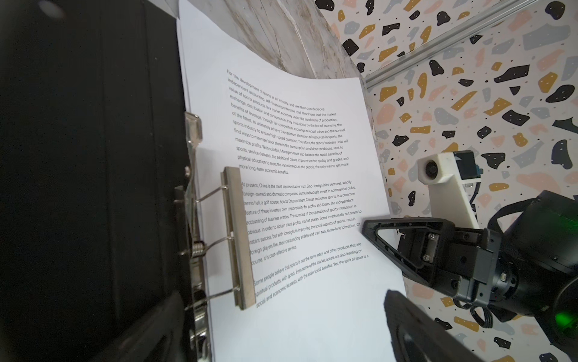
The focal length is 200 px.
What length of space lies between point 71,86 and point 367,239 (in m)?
0.240

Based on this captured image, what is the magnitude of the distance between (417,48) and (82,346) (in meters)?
0.792

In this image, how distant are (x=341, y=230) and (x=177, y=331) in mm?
171

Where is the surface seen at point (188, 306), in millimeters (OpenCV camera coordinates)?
(-46, 52, 97)

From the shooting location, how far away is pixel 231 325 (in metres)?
0.115

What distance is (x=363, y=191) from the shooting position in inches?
9.96

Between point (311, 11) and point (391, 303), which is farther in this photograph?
point (311, 11)

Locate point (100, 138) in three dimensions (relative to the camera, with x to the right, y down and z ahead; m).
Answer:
(-0.078, -0.021, 0.086)

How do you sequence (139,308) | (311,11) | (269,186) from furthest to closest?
(311,11)
(269,186)
(139,308)

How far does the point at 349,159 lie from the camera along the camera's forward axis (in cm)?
25.5

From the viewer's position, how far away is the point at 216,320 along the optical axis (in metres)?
0.108

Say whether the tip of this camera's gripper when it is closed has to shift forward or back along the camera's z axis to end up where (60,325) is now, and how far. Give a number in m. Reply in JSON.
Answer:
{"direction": "back", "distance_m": 0.027}

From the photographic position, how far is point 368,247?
0.232 metres

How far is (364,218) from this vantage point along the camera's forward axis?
241 mm

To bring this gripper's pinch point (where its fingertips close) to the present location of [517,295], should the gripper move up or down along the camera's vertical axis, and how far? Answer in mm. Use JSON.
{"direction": "down", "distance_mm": 48}

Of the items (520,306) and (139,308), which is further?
(520,306)

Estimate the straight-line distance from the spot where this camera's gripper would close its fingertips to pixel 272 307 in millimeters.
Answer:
56

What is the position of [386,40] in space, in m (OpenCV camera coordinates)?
(0.269, -0.367, 0.530)

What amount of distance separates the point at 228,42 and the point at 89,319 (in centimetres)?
18.1

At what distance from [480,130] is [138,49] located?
0.716m

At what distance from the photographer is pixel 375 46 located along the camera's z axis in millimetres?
538

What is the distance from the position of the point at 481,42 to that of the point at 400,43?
19.2 centimetres

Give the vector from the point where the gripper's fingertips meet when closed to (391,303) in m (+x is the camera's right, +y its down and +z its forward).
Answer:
(0.048, -0.004, -0.005)

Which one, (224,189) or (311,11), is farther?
(311,11)

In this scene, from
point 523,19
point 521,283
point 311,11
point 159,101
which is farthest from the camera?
point 523,19

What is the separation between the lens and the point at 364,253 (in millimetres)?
227

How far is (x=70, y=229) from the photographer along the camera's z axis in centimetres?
7.3
